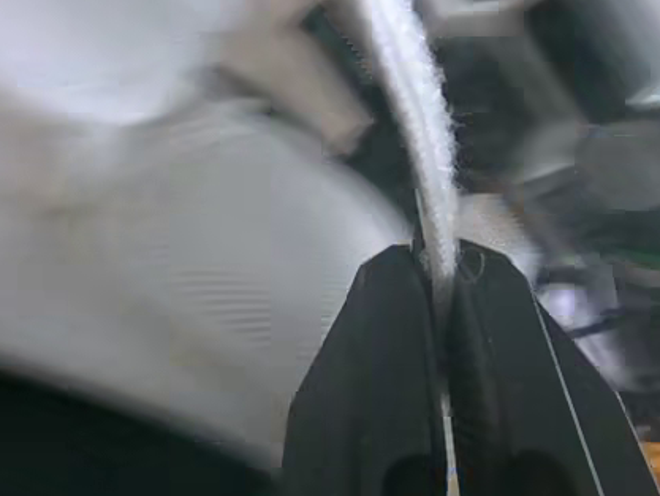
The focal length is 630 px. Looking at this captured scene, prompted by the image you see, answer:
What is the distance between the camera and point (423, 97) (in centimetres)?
7.1

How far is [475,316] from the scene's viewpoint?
71 millimetres

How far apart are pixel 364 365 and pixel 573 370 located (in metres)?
0.02

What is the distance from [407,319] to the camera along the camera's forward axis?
7.1 cm

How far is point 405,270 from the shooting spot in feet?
0.25

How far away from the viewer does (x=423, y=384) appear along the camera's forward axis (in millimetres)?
63

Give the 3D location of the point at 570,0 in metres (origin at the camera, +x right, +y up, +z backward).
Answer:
(0.054, 0.056, -0.136)

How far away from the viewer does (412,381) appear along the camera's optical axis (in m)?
0.06

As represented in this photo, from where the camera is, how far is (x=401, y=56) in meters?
0.07

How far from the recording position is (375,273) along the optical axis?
0.08m

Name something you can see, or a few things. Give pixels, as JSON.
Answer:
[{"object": "raised white strap", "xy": [388, 2]}]

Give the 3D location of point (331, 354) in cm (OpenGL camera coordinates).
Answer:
(0.0, -1.1, -6.8)
